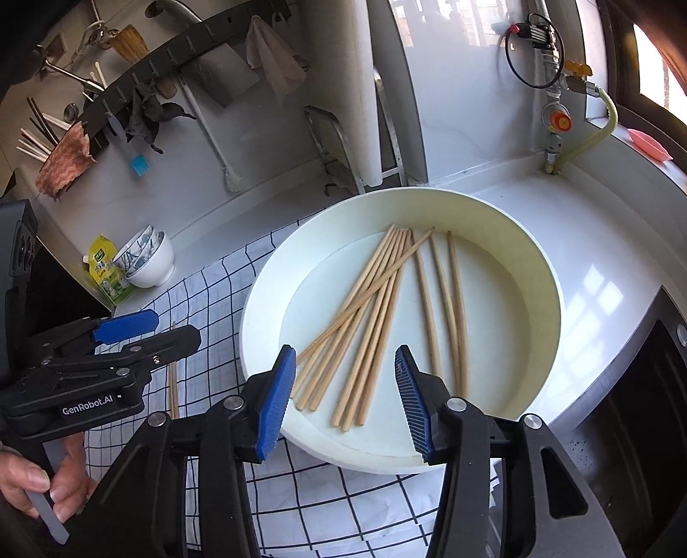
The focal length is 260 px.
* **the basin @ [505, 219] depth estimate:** 22.4 centimetres.
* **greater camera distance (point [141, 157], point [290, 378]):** Point [141, 157].
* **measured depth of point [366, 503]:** 17.1 centimetres.
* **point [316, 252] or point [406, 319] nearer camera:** Point [406, 319].
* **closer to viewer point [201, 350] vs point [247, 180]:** Point [201, 350].
